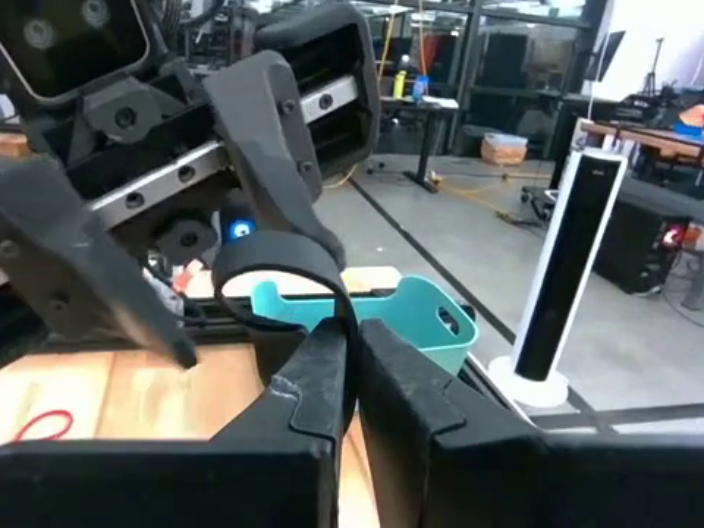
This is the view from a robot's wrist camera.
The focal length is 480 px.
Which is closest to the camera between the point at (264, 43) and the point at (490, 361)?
Closer: the point at (264, 43)
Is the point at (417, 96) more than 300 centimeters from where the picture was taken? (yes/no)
Yes.
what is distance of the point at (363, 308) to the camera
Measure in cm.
It's roughly 54.9 centimeters from the lens.
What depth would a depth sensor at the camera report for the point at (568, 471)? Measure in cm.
3.7 centimeters or so.
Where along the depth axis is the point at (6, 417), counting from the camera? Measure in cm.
The depth is 38.1 centimeters.
